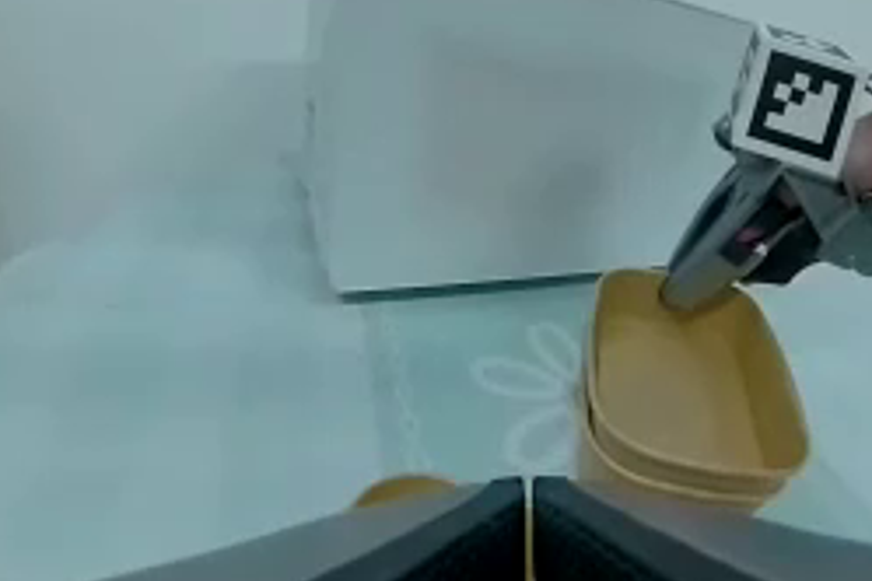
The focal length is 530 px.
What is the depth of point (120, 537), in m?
0.185
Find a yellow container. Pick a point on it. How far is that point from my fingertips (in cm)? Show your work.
Where the fingertips would meet: pixel (552, 466), depth ≈ 11.0 cm
Yellow container: pixel (695, 411), depth ≈ 33.1 cm
Ahead = object depth - fingertip depth = 33.1 - 11.0 = 22.1 cm
Right of the fingertips ≈ 11.1 cm
Down from the fingertips ≈ 7.2 cm
Total distance = √(ahead² + right² + down²) = √(22.1² + 11.1² + 7.2²) = 25.8 cm
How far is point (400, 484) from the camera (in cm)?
20.9
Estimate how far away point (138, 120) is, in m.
0.607
